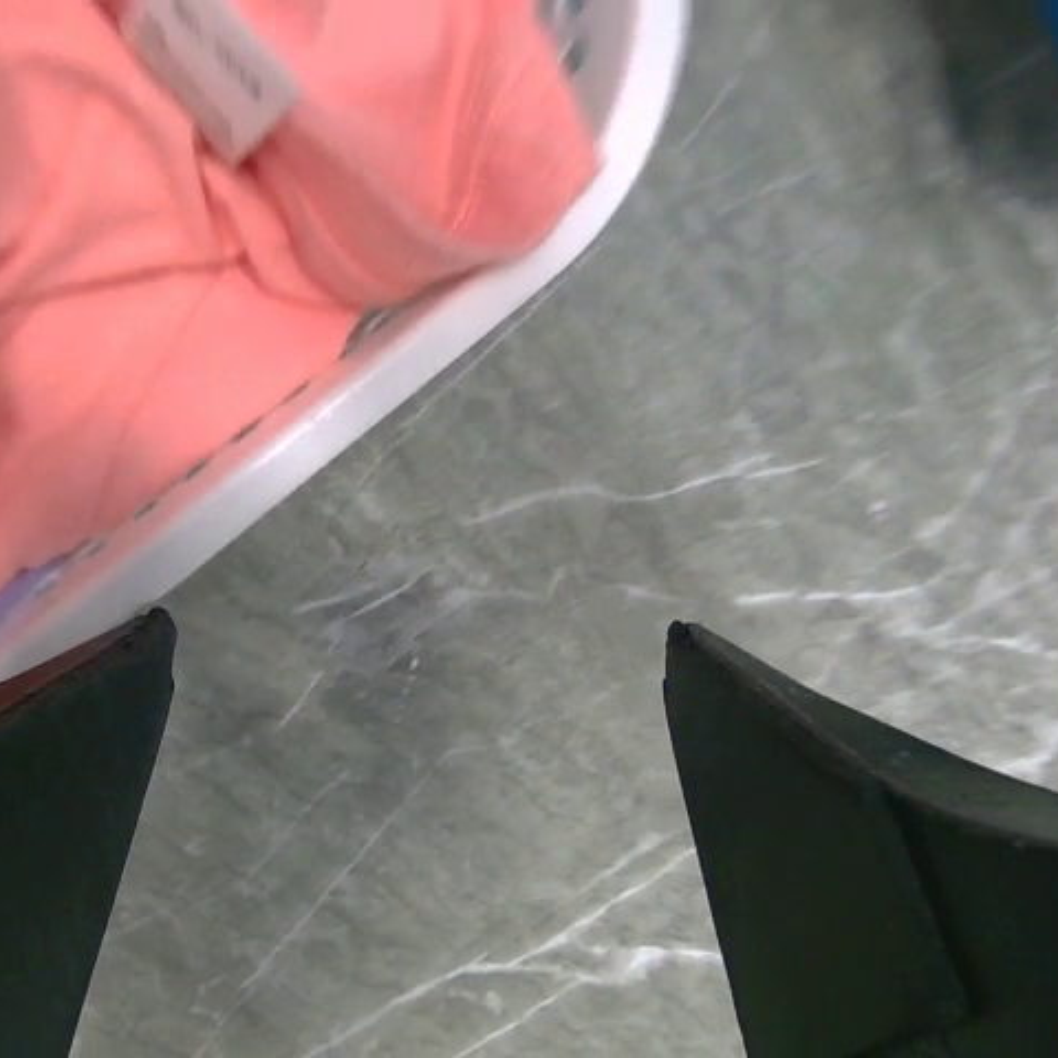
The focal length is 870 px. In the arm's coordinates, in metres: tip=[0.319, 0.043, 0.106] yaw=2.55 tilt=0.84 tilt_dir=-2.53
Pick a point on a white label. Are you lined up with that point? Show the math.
White label: at (199, 45)
Spot straight below the gripper: (299, 560)
Gap right in the image: about -0.032 m
Gap up in the image: about 0.098 m
Image right, in the arm's axes = (cos(yaw), sin(yaw)) = (cos(2.55), sin(2.55)) = (-0.830, 0.558)
Image up, in the arm's axes = (-sin(yaw), cos(yaw)) = (-0.558, -0.830)
Move = gap right * image right + gap up * image up = -0.032 * (-0.830, 0.558) + 0.098 * (-0.558, -0.830) = (-0.028, -0.099) m
Target = tip + move = (0.319, 0.043) + (-0.028, -0.099) = (0.291, -0.056) m
Distance to move = sqrt((-0.028)^2 + (-0.099)^2) = 0.103 m
Lined up (within 0.02 m)? 0.103 >= 0.02, so no
